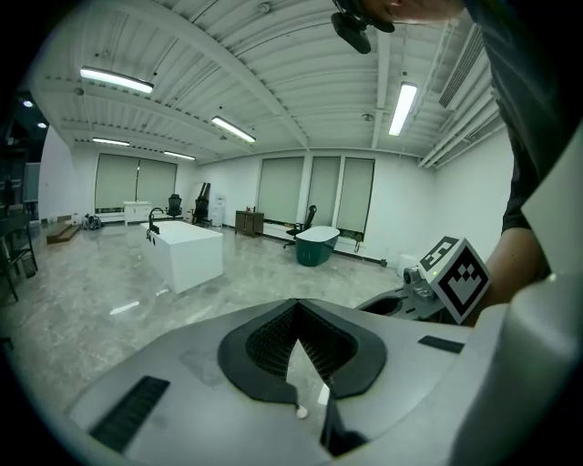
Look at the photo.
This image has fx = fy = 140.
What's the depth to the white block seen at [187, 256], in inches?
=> 48.9 inches
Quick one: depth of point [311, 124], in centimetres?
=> 249.7 centimetres
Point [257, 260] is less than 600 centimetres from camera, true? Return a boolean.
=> True
